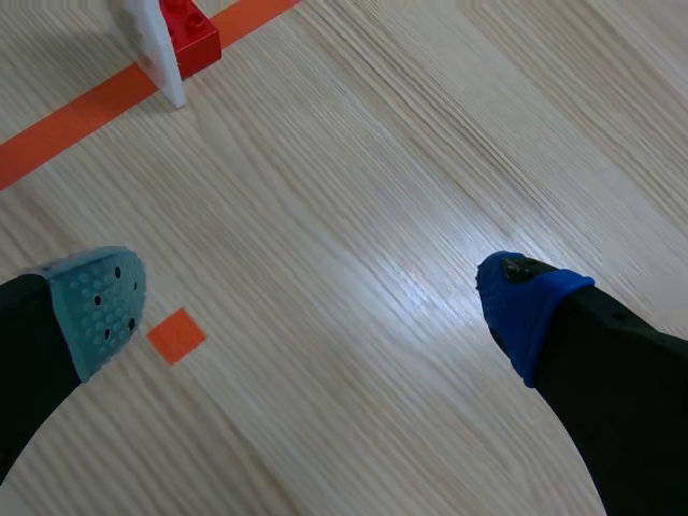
Find a red brick. Give the pixel, then the depth in centimeters. -> 189,27, 20.5 cm
how far is the spot at pixel 204,390 from the spot at pixel 524,488 in real life
(Unit: centimeters) -> ~16.0 cm
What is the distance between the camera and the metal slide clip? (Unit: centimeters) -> The camera can't see the metal slide clip from here.
